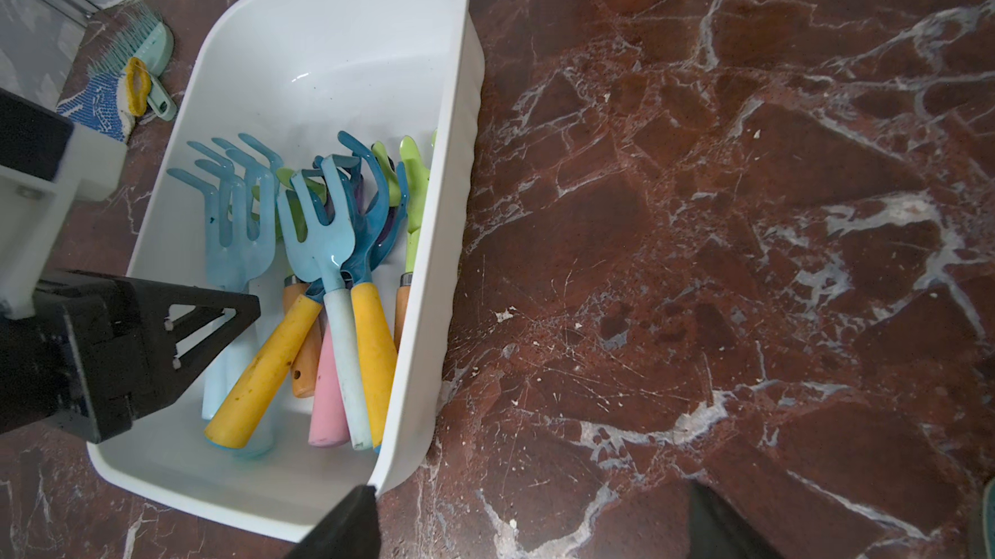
From the hand's current position, the yellow handle @ (231, 428) is to the left.
Relative to the end effector, the pink handle @ (328, 433) falls on the left.
The forward offset of the pink handle @ (328, 433) from the gripper's fingertips along the gripper's pointing direction is 12.1 cm.
